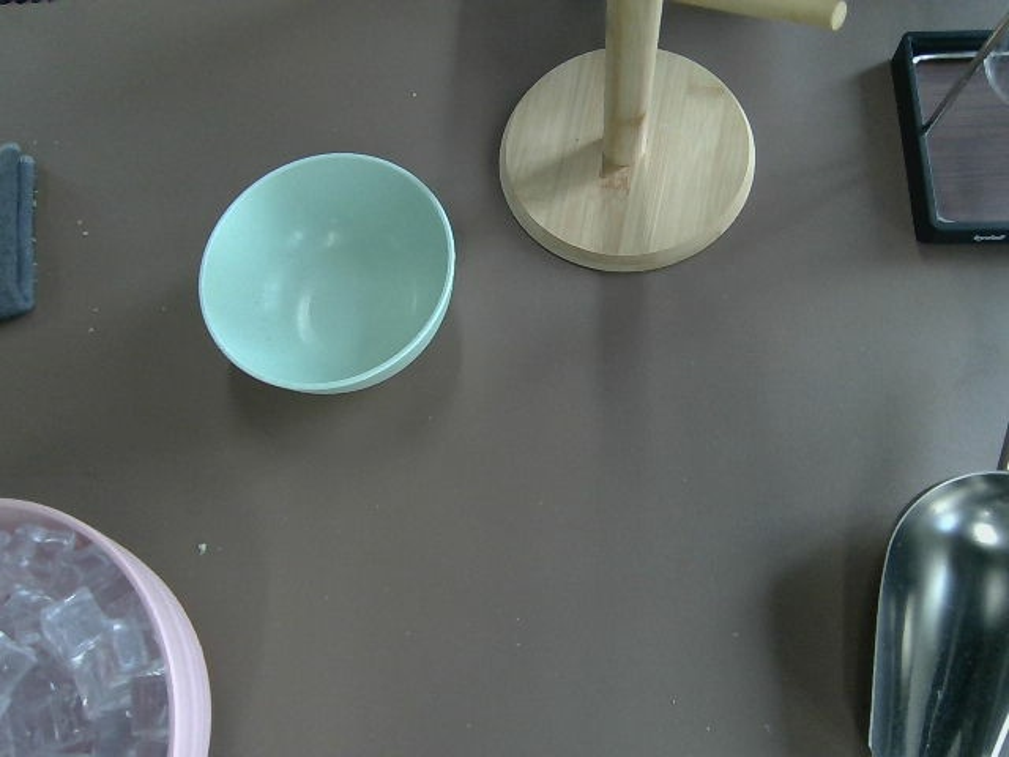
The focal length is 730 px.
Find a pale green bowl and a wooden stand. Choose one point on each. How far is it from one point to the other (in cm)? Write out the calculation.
Pale green bowl: pixel (327, 268), depth ≈ 42.3 cm
Wooden stand: pixel (628, 150), depth ≈ 41.3 cm
Offset in the image plane ≈ 18.5 cm
Depth offset = 42.3 − 41.3 = 1.0 cm
Total distance = √(offset in the image plane² + depth offset²) = √(18.5² + 1.0²) = 18.5 cm
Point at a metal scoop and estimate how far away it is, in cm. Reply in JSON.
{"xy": [940, 666], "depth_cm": 32.3}
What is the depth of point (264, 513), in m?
0.395
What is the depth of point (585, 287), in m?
0.418
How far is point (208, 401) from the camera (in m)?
0.420
